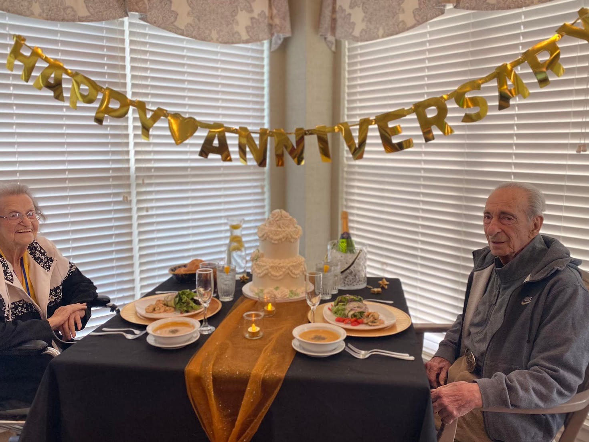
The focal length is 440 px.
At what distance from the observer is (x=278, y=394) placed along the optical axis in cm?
126

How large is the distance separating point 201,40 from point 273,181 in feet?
3.56

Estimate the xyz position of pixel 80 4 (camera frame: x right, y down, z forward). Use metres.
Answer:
(-1.11, -1.13, 2.28)

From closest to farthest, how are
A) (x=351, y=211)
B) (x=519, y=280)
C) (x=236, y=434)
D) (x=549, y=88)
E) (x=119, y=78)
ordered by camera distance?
(x=236, y=434) < (x=519, y=280) < (x=549, y=88) < (x=119, y=78) < (x=351, y=211)

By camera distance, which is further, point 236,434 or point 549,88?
point 549,88

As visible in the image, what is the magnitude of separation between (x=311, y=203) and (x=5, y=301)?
1915 mm

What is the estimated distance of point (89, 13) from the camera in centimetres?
231

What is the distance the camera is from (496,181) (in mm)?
2277

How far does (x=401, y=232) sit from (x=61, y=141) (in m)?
2.06

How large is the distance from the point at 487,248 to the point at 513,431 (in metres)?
0.68

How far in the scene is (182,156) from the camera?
2.90 m

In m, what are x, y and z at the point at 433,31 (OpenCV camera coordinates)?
(0.78, -1.06, 2.50)

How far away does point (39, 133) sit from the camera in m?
2.35

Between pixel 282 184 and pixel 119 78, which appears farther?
pixel 282 184

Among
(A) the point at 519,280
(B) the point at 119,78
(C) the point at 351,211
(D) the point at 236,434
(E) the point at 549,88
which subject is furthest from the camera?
(C) the point at 351,211

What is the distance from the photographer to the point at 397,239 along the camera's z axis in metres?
2.82

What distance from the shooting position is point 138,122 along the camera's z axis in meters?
2.71

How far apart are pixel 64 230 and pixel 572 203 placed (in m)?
2.58

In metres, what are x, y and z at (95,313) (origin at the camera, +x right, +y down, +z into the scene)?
(-1.18, 0.55, 2.61)

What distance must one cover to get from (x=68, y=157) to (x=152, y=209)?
581mm

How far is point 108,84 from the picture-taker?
101 inches

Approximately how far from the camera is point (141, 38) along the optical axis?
2.66 meters

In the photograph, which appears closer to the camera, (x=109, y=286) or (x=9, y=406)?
(x=9, y=406)
